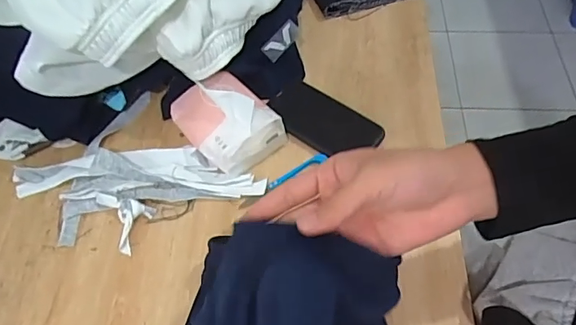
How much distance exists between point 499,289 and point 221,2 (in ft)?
1.456

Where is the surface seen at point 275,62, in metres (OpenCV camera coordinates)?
(-0.017, -0.137, 0.635)

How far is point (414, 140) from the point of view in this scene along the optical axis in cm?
57.7

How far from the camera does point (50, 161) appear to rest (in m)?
0.610

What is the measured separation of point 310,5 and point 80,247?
1.617 ft

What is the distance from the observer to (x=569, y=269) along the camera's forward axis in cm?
41.7

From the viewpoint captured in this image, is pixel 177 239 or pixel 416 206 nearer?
pixel 416 206

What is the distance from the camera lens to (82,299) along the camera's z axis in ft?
1.616

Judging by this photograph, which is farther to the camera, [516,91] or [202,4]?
[516,91]

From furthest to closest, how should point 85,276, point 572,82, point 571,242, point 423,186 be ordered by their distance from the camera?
point 572,82 → point 85,276 → point 571,242 → point 423,186

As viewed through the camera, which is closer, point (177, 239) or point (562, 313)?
point (562, 313)

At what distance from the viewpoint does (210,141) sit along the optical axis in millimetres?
554

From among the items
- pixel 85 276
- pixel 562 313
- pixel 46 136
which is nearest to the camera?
pixel 562 313

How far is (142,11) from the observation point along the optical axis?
48.8 centimetres

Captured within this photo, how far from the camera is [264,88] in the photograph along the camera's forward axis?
0.619 metres

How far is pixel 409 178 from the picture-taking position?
0.335 metres

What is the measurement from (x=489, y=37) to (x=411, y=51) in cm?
139.5

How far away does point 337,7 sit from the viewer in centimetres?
71.8

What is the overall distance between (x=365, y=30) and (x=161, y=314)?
497 mm

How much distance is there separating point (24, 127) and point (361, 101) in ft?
1.457

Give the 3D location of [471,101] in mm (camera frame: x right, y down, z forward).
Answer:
(693, -229, 1742)

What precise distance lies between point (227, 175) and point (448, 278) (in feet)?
0.907

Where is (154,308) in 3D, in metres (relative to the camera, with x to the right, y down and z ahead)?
(-0.139, 0.152, 0.482)
